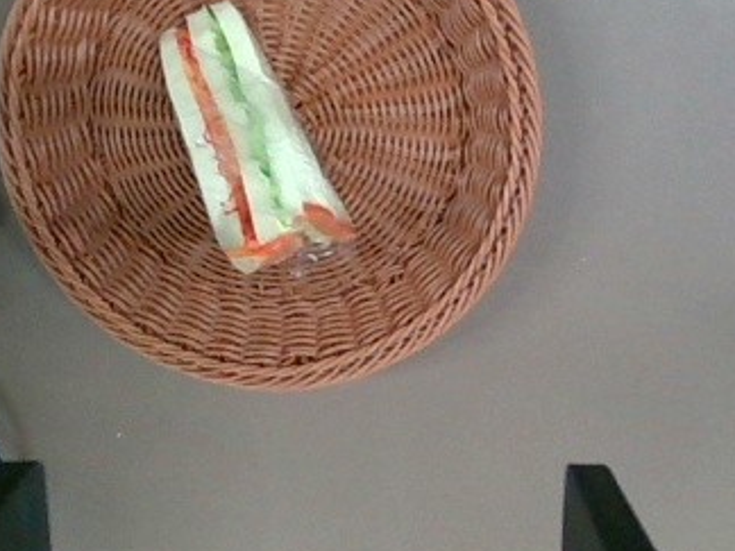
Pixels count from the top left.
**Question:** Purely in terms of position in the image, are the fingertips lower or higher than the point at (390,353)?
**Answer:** lower

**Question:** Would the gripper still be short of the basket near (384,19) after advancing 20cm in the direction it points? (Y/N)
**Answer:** Y

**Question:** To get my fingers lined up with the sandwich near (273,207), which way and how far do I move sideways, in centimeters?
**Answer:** left 3.5cm

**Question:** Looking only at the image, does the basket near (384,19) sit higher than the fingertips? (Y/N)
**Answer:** Y

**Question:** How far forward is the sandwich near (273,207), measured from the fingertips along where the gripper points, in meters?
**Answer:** 0.254m

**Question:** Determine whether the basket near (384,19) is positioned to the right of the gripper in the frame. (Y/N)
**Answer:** Y

